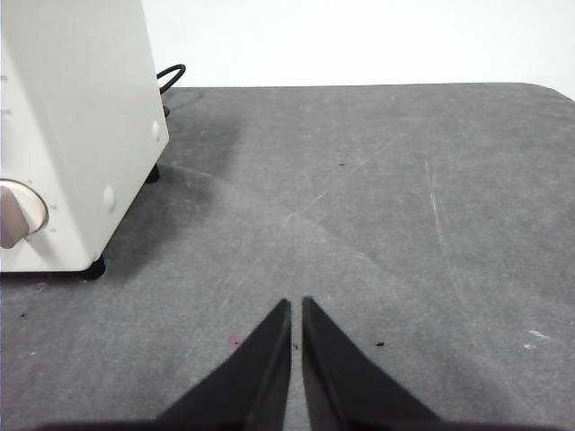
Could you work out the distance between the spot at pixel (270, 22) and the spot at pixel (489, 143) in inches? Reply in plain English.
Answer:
14.6 inches or so.
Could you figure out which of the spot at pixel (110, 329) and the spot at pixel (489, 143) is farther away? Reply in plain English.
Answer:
The spot at pixel (489, 143) is further away.
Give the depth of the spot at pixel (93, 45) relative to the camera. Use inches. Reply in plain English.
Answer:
I'd say 10.6 inches.
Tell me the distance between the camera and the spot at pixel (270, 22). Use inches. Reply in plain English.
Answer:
Its depth is about 24.8 inches.
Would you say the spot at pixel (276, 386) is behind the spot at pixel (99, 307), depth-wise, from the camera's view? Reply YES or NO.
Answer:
NO.
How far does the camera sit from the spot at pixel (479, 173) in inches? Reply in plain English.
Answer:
It's roughly 16.8 inches from the lens.
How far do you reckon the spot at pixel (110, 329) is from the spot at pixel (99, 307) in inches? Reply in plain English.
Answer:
~0.9 inches
